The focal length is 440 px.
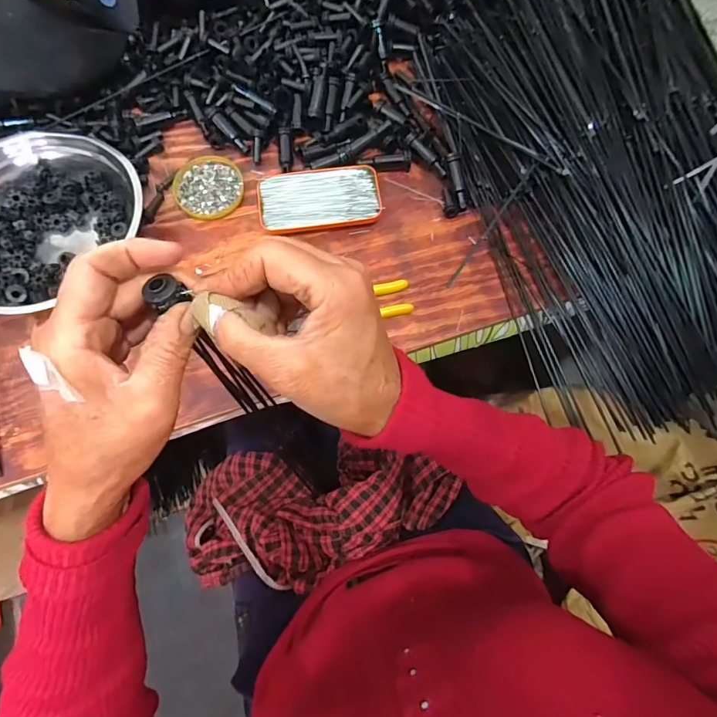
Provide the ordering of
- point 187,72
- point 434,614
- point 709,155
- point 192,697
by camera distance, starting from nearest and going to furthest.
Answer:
1. point 434,614
2. point 709,155
3. point 187,72
4. point 192,697

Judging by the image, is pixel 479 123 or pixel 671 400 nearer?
pixel 671 400

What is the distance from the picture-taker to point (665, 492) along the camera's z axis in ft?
2.137

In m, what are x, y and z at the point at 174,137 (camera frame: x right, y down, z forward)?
(-0.241, -0.290, 0.547)

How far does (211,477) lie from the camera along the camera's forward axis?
65.9cm

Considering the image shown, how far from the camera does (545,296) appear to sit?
512mm

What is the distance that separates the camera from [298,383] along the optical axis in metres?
0.215

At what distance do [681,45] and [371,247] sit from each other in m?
0.432

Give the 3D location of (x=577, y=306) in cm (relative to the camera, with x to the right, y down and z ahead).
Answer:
(25.3, -6.2, 51.0)

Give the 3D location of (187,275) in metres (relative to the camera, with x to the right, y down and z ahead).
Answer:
(-0.094, -0.046, 0.233)

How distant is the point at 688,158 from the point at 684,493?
44.3 centimetres

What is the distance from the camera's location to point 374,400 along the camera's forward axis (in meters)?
0.228

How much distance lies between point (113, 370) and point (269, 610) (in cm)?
44.4

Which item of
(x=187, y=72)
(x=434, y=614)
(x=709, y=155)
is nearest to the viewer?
(x=434, y=614)

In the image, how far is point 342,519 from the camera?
505 mm

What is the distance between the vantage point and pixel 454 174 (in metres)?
0.522

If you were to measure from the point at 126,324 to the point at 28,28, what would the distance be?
48.6 cm

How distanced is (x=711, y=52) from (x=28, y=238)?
0.832 m

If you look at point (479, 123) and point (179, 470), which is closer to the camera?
point (479, 123)

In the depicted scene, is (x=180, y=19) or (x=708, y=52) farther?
(x=180, y=19)

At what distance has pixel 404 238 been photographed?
52.3 cm

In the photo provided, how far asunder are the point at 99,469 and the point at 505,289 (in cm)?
44.3

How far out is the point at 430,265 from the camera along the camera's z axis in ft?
1.702
